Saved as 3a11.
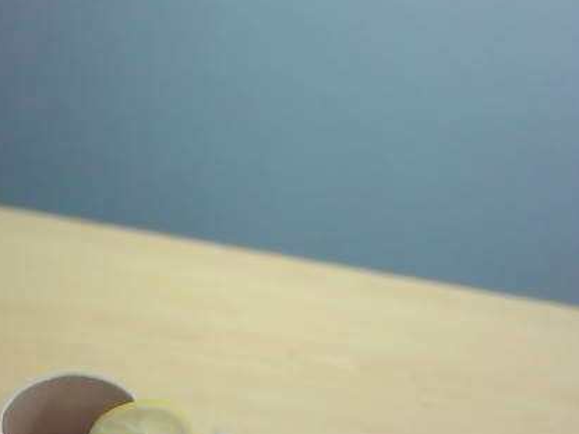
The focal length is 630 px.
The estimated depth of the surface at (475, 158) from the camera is 96.5 centimeters.
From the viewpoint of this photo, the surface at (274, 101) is 96.3 centimeters away.
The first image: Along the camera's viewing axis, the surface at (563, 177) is 96.7 centimeters out.
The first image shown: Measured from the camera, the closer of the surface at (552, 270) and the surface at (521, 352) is the surface at (521, 352).
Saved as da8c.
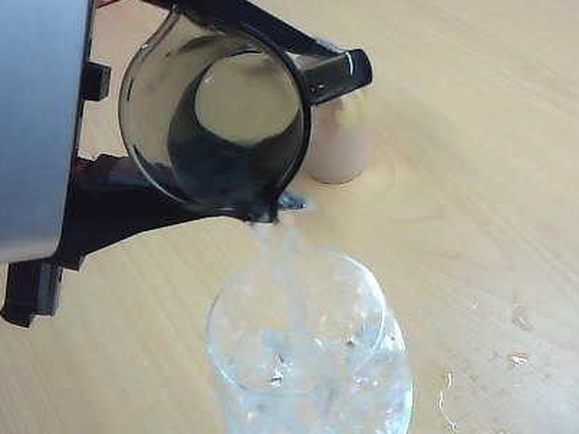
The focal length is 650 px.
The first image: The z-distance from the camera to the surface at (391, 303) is 71.3 centimeters.
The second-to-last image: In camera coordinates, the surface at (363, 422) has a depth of 52.3 centimeters.
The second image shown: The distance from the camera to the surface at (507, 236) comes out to 49.3 centimeters.
